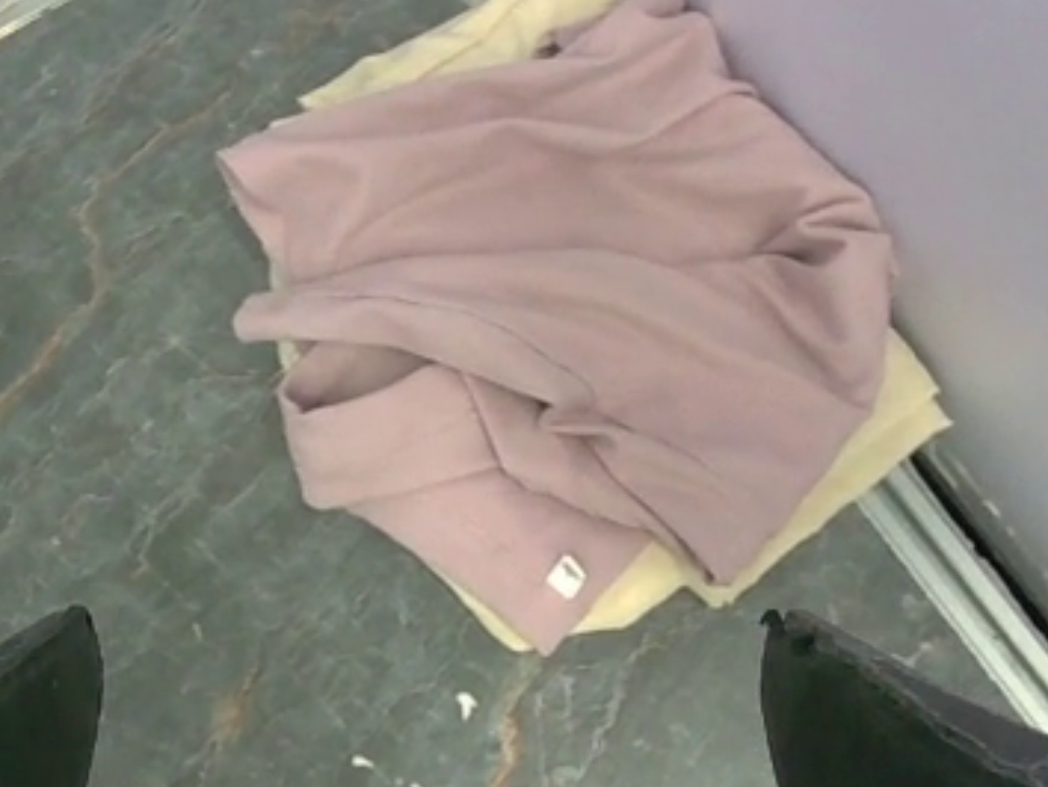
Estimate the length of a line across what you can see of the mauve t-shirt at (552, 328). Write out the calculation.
Physical span ~ 25.0 cm
Edge pixels: (295, 469), (838, 172)
Span in the image = sqrt((838 - 295)**2 + (469 - 172)**2) = 619 px
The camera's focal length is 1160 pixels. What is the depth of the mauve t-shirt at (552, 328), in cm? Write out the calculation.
Depth = focal length * physical span / span in the image = 1160 * 25.0 / 619 = 46.8 cm
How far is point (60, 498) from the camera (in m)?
0.49
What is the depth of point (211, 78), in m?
0.54
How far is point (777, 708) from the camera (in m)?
0.14
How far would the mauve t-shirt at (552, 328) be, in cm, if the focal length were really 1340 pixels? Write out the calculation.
Depth = focal length * physical span / span in the image = 1340 * 25.0 / 619 = 54.1 cm
